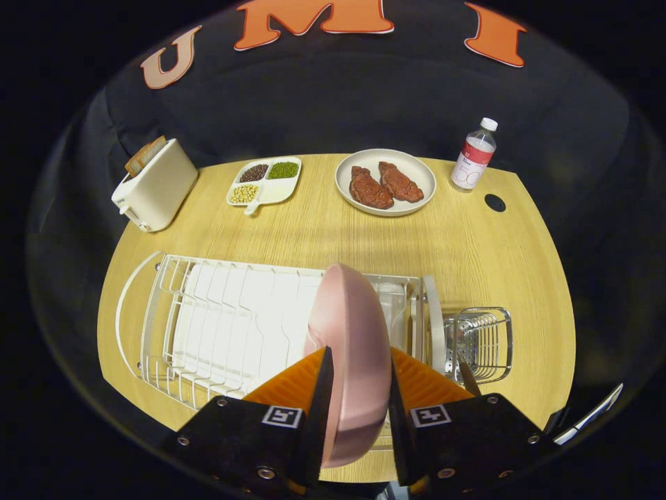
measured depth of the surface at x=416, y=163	0.417 meters
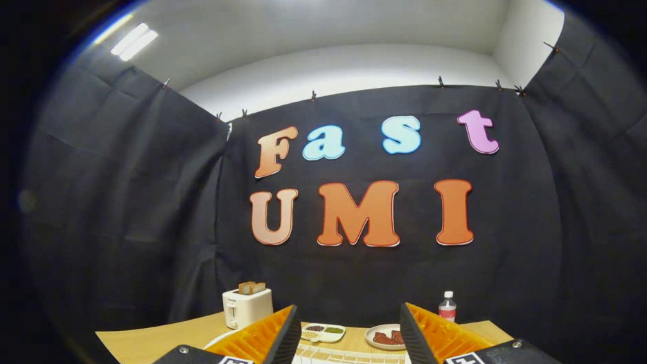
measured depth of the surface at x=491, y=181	0.740 meters
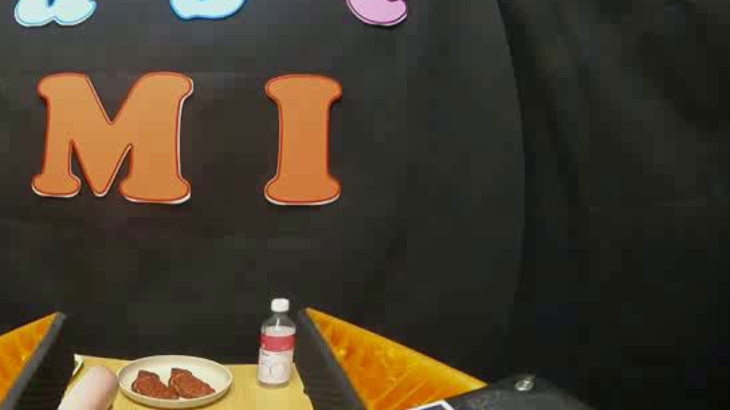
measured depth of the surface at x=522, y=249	0.953 meters
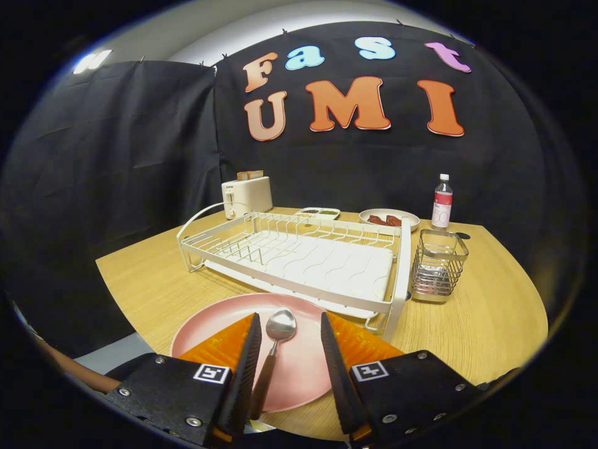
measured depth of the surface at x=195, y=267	0.376 meters
